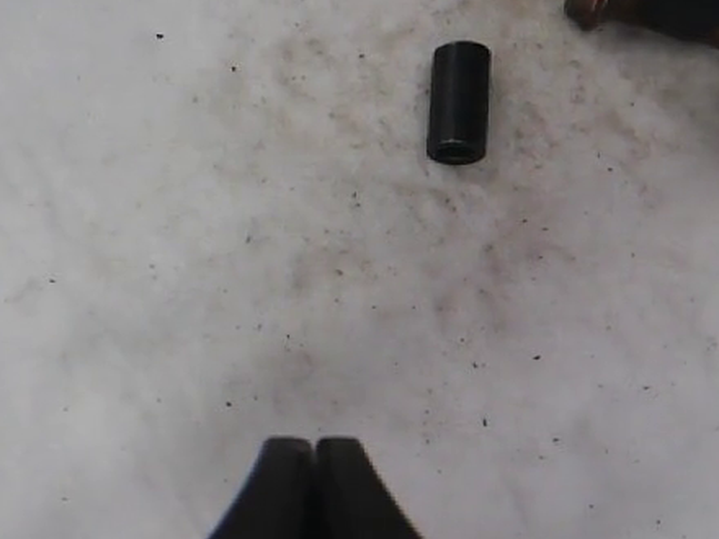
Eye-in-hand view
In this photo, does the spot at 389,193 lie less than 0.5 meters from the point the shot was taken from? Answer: Yes.
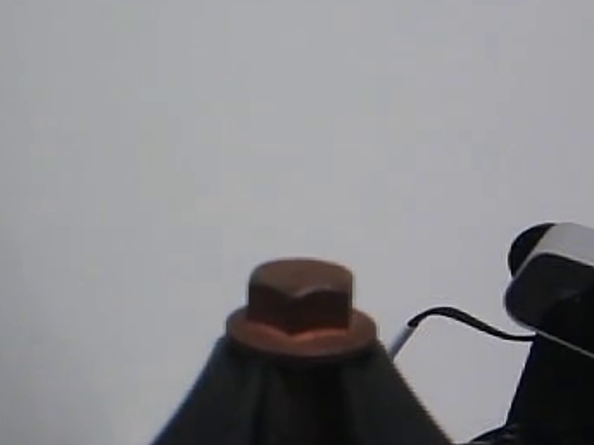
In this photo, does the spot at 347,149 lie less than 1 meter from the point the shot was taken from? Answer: Yes.
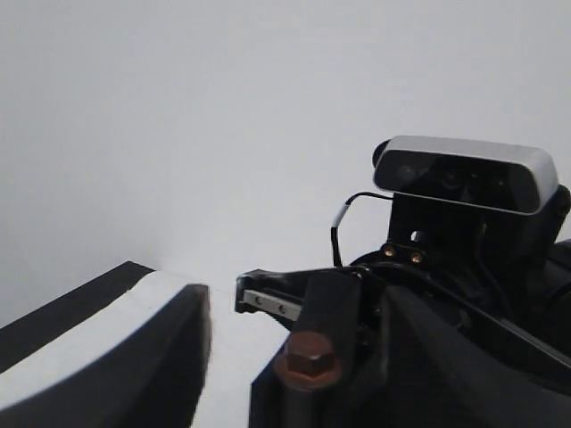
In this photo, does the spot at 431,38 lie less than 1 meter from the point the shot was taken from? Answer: Yes.
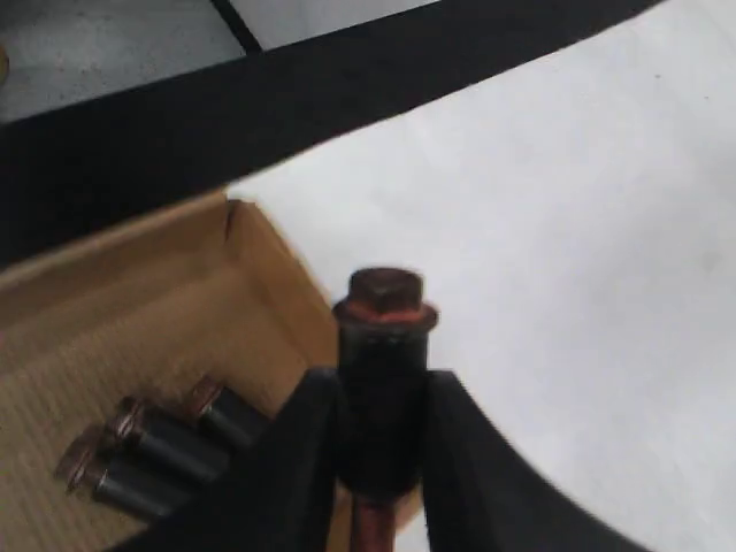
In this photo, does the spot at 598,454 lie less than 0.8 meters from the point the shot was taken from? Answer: Yes.
